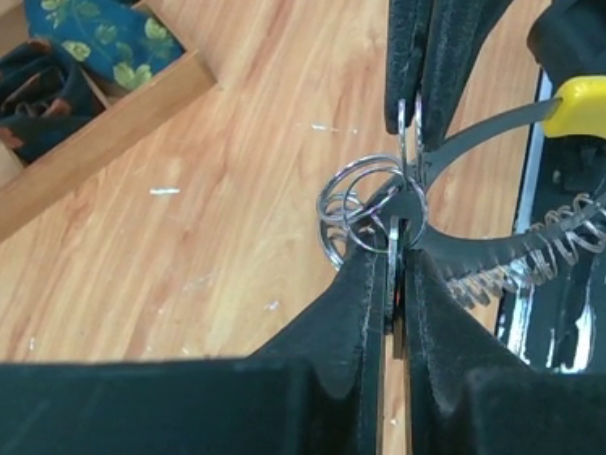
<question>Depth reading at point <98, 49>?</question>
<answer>58.0 centimeters</answer>
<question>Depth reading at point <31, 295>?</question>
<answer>56.0 centimeters</answer>
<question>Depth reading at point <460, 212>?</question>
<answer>49.7 centimeters</answer>
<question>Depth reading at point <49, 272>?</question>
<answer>56.4 centimeters</answer>
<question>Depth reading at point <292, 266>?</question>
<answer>51.5 centimeters</answer>
